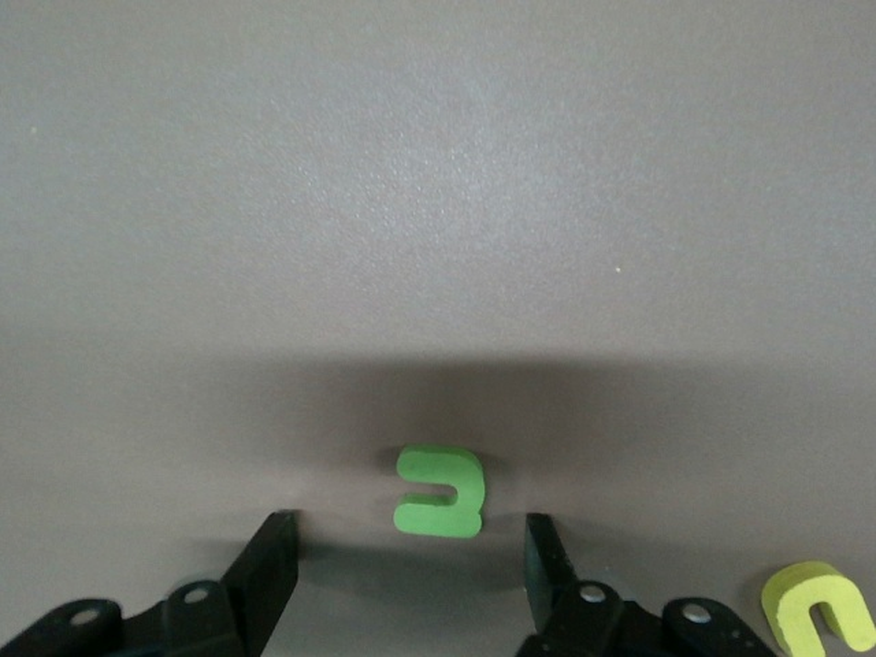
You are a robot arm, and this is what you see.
To center on the green letter at (x=468, y=492), the arm must translate right.
Viewed through the wrist-mounted camera, the green letter at (x=468, y=492) is displaced vertically from the gripper's boresight by 2.1 cm up.
